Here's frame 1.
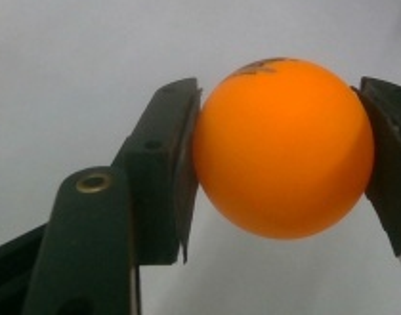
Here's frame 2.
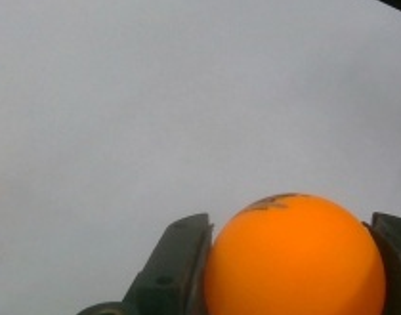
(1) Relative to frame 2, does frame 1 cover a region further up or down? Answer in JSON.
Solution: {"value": "down"}
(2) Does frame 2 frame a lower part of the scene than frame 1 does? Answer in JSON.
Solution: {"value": "no"}
